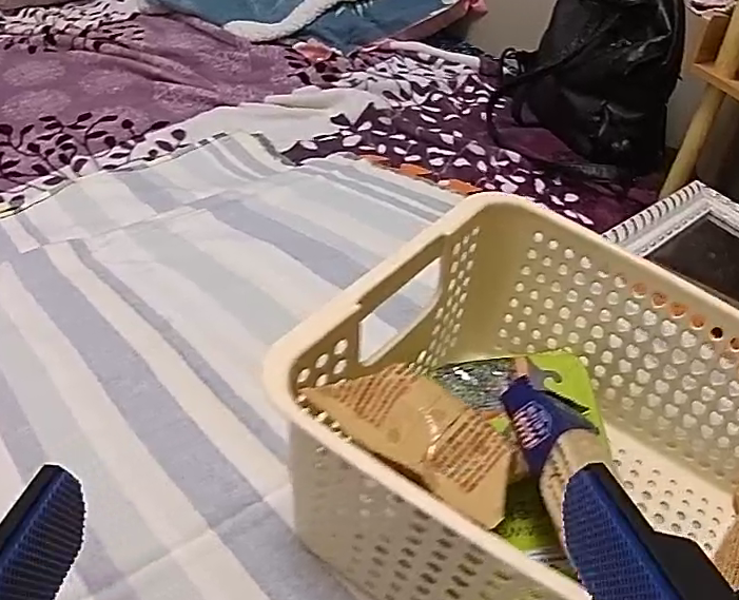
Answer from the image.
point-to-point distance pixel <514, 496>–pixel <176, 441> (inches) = 7
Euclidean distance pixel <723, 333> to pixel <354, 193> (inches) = 14
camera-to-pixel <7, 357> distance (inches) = 14
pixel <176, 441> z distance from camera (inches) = 12
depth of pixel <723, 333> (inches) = 12
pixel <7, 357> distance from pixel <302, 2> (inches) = 36
